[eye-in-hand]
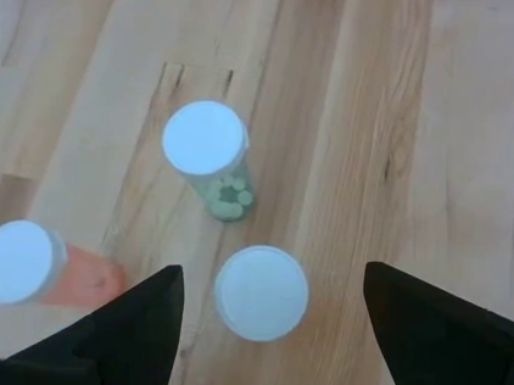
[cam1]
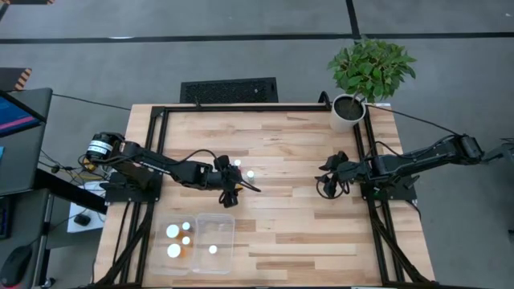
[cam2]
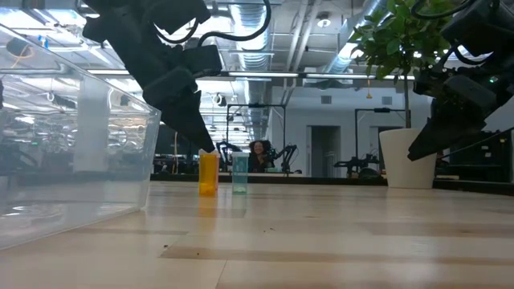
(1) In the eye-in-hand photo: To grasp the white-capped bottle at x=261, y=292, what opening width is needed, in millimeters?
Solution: 26 millimetres.
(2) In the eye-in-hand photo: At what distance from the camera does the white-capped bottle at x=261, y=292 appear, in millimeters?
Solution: 109 millimetres.
